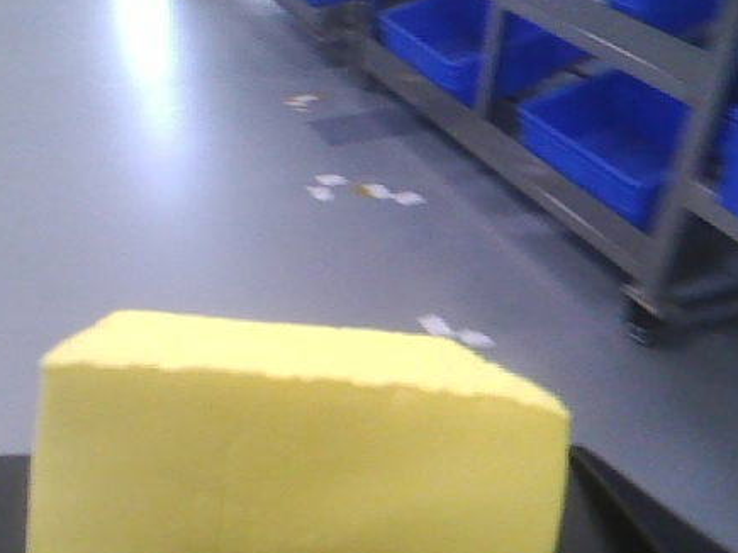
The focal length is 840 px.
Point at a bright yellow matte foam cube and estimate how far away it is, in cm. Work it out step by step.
Position in the image: (289, 518)
Edge pixels: (31, 509), (555, 537)
Span in pixels = √((555 − 31)² + (537 − 509)²) = 525 px
Actual span ≈ 5.2 cm
Distance from the camera = focal length × actual span ÷ span in pixels = 840 × 5.2 ÷ 525 = 8.3 cm
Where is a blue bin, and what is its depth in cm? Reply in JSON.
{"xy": [606, 129], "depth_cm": 206.4}
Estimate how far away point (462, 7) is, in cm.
247.5
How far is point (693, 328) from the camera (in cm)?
172.1
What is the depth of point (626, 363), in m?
1.657
